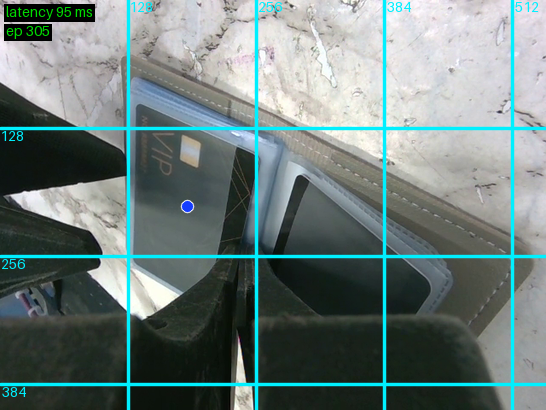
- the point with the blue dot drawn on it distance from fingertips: 3.0 cm
